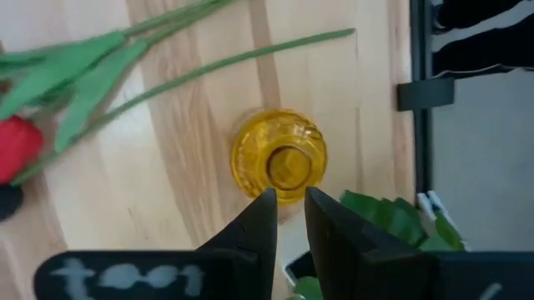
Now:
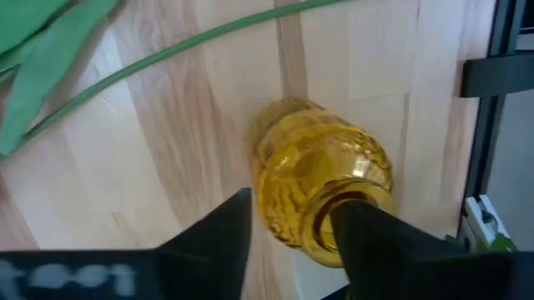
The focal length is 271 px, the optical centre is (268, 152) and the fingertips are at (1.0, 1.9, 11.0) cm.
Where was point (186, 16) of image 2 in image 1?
[193, 57]
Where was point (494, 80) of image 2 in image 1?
[420, 97]
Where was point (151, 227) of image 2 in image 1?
[158, 219]
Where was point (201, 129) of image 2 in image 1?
[201, 136]
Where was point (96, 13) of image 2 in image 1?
[131, 54]
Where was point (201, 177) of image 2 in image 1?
[200, 175]
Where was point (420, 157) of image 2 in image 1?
[374, 160]
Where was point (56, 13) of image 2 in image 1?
[102, 56]
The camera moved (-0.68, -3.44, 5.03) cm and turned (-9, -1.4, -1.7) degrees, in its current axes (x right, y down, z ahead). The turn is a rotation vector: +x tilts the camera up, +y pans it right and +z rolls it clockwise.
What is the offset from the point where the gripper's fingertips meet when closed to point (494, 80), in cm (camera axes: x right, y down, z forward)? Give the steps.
Match in image 1: (420, 97)
Lens distortion: small
Corrected for the turn = (420, 97) rotated by (9, 1.4, 1.7) degrees = (438, 55)
Parallax in x = 438 − 494 = -56 px
Pixels from centre = 438 − 268 = 170 px
Depth = (focal length × move right − pixels from centre × move ahead) ÷ parallax = (271 × (-0.68) − 170 × 5.03) ÷ (-56) = (-184.28 − 855.1) ÷ (-56) = -1039.38 ÷ (-56) = 18.6 cm
Right of the camera ≈ 15.7 cm
Down from the camera ≈ -5.0 cm
From the fingertips = (right, down, depth) − fingertips = (15.7, -5.0, 18.6) − (1.0, 1.9, 11.0) = (14.7, -6.9, 7.6) cm
Would closing now pinch that exact spot? no
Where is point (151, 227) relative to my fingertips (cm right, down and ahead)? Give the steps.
Match in image 1: (158, 219)
Lens distortion: small
Corrected for the turn = (158, 219) rotated by (9, 1.4, 1.7) degrees = (167, 172)
Parallax in y = 172 − 227 = -55 px
Pixels from centre = 172 − 152 = 20 px
Depth = (focal length × move down − pixels from centre × move ahead) ÷ parallax = (271 × (-3.44) − 20 × 5.03) ÷ (-55) = (-932.24 − 100.6) ÷ (-55) = -1032.84 ÷ (-55) = 18.8 cm
Right of the camera = (x − centre x) × depth ÷ focal length = (151 − 268) × 18.8 ÷ 271 = -8.1 cm
Down from the camera = (y − centre y) × depth ÷ focal length = (227 − 152) × 18.8 ÷ 271 = 5.2 cm
From the fingertips = (right, down, depth) − fingertips = (-8.1, 5.2, 18.8) − (1.0, 1.9, 11.0) = (-9.1, 3.3, 7.8) cm
Would closing now pinch that exact spot? no
